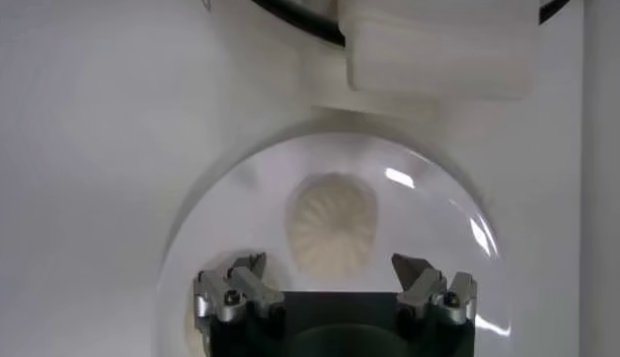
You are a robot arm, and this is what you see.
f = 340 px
Compute the depth of the spot at <327, 118> in camera coordinates. [metres] Digits only.
0.316

Compute the depth of the spot at <347, 228> in camera coordinates. [metres] Digits only.
0.304

Compute the depth of the spot at <501, 177> in camera coordinates. [metres] Digits only.
0.329

Compute the depth of the spot at <21, 40> in camera coordinates. [metres] Digits only.
0.295

Compute the depth of the spot at <305, 43> in camera coordinates. [metres] Digits only.
0.322

Compute the depth of the spot at <497, 28> in camera coordinates. [metres] Digits only.
0.131

How far do you reckon the spot at <497, 28> is from the spot at <305, 43>, in metres? Digits only.
0.218

What's the z-distance of the spot at <189, 171> from the camera, in metres? Digits only.
0.298

